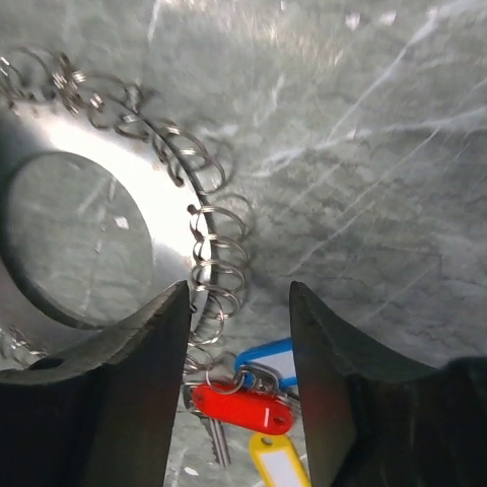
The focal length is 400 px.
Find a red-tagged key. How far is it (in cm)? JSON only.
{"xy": [255, 411], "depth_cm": 18.3}
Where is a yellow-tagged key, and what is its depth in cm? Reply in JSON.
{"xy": [275, 457], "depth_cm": 19.3}
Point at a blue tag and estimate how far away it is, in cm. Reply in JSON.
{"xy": [275, 355], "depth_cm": 17.4}
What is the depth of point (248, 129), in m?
0.149
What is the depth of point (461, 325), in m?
0.150
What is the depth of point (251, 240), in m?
0.163
